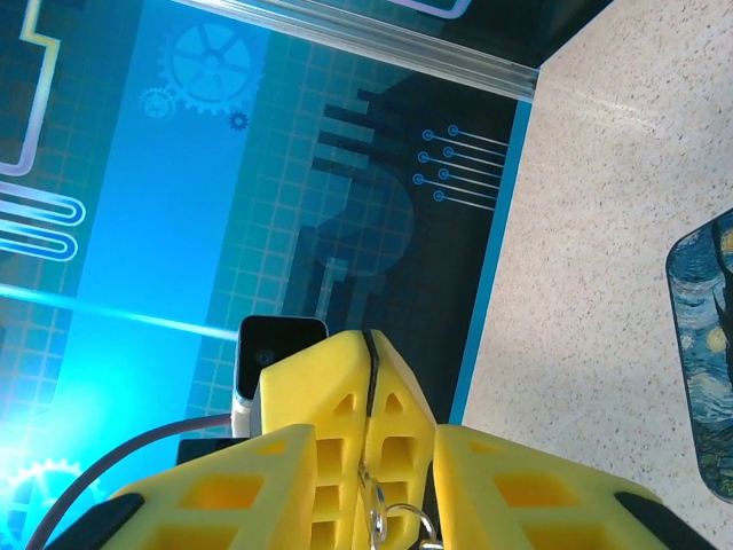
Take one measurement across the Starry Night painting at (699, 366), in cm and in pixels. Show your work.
Real size ≈ 11.5 cm
Opposite edges: (699, 229), (699, 468)
Size in the image = 468 - 229 = 239 px
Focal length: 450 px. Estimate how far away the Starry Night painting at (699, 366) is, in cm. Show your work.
Distance = focal length * real size / size in the image = 450 * 11.5 / 239 = 21.7 cm
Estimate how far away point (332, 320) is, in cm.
71.1
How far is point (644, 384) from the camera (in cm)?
33.7
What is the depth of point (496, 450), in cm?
7.7
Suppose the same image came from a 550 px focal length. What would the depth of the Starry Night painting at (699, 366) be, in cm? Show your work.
Distance = focal length * real size / size in the image = 550 * 11.5 / 239 = 26.5 cm
